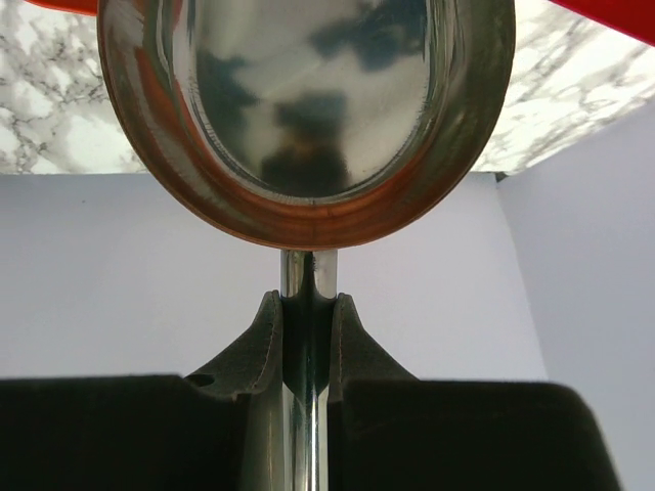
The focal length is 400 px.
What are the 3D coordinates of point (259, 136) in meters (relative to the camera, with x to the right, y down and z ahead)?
(-0.024, -0.038, 0.138)

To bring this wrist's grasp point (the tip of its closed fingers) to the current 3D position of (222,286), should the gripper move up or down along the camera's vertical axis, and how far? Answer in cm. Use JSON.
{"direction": "down", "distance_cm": 2.7}

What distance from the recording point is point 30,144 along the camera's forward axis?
33.6cm

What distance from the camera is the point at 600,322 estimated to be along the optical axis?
0.543 meters

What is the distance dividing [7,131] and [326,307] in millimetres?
334

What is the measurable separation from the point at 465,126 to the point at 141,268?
0.413 meters

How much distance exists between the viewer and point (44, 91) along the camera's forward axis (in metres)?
0.277

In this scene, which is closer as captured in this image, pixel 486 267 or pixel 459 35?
pixel 459 35

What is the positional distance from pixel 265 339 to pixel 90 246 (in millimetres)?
416

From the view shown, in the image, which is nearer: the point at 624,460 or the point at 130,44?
the point at 130,44

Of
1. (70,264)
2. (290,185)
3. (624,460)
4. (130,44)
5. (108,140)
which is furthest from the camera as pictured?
(624,460)

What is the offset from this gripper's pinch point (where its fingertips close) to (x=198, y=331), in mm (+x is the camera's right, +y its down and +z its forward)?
(-144, 76, 305)

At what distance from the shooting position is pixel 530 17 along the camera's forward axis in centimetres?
28.6

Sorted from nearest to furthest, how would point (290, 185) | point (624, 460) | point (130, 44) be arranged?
point (130, 44), point (290, 185), point (624, 460)

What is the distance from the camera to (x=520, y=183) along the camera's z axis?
0.652 metres

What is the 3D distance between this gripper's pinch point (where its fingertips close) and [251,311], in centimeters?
34.8

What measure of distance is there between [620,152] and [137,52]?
583 millimetres

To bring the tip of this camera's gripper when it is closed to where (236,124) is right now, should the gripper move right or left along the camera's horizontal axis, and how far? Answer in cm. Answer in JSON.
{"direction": "left", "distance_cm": 2.6}

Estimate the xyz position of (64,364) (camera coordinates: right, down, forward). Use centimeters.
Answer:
(-26.7, 11.8, 40.0)

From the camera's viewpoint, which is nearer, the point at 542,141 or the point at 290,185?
the point at 290,185

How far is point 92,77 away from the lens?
0.271 meters

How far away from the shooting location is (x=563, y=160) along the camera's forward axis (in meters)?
0.578

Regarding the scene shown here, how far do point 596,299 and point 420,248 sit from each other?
0.248 meters

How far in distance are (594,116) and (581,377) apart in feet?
1.179

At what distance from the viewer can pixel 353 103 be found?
141 mm

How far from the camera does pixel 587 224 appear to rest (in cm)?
55.2

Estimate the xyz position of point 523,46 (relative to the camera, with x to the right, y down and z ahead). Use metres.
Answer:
(0.155, -0.162, 0.319)
